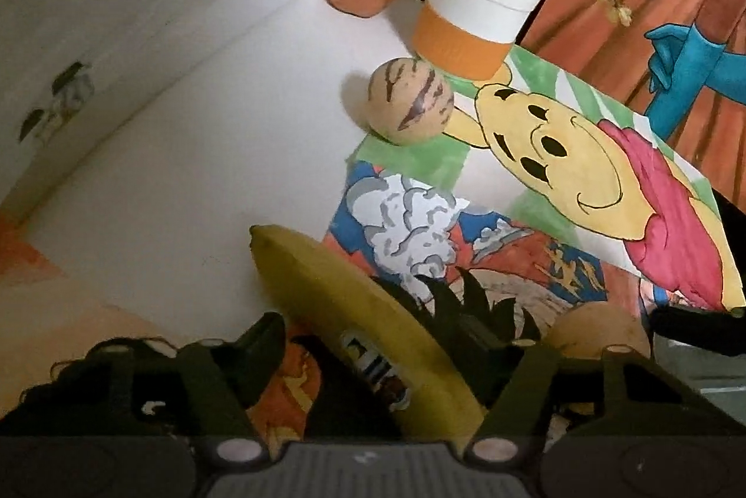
Taking the yellow banana as the reference, is the striped round fruit at (409, 101) farther or closer from the camera's point of view?
=> farther
When the striped round fruit at (409, 101) is moved to the yellow banana, is the motion up or down in the image?
=> down
Given a 10 centimeters finger opening, is the striped round fruit at (409, 101) narrow enough? Answer yes or no.
=> Yes
